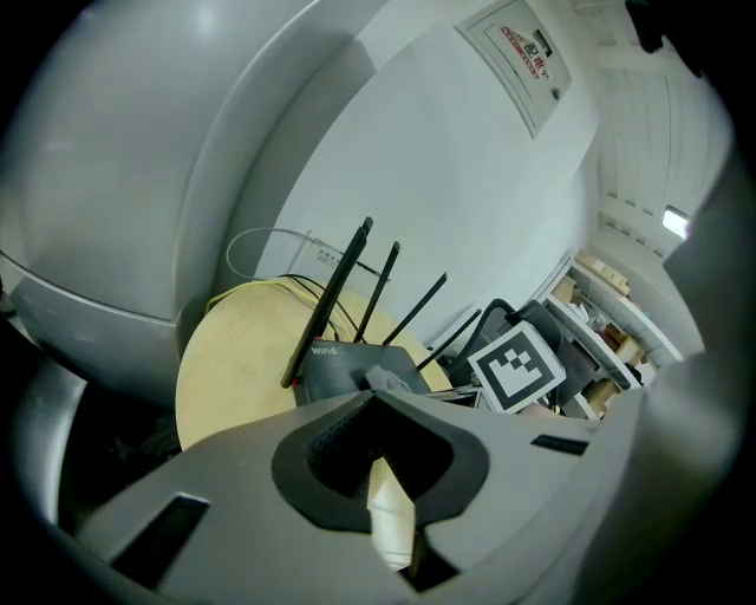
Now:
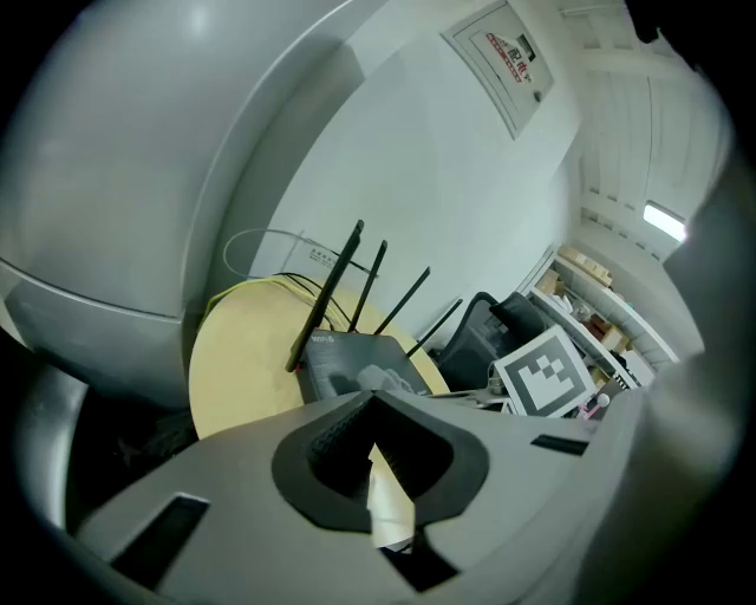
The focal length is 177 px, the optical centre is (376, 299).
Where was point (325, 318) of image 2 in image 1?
[329, 324]
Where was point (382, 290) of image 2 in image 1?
[393, 295]
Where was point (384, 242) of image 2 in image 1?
[396, 244]
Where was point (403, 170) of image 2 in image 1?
[417, 168]
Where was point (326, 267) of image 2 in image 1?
[333, 269]
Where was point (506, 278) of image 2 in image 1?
[521, 284]
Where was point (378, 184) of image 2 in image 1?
[390, 183]
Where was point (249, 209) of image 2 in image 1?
[256, 208]
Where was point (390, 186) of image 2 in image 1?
[403, 184]
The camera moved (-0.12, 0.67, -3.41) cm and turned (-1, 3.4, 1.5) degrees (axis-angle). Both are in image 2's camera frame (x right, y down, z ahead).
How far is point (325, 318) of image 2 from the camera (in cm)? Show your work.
Match in image 1: (329, 324)
Lens distortion: small
Without the rotation = (329, 324) rotated by (1, -3.4, -1.5) degrees = (318, 323)
Disparity in x = 318 - 325 = -7 px, too small to triangulate
Depth ≈ 39.4 cm
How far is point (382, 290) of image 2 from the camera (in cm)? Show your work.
Match in image 1: (393, 295)
Lens distortion: small
Without the rotation = (393, 295) rotated by (1, -3.4, -1.5) degrees = (382, 292)
Disparity in y = 292 - 290 = 2 px, too small to triangulate
Depth ≈ 71.1 cm
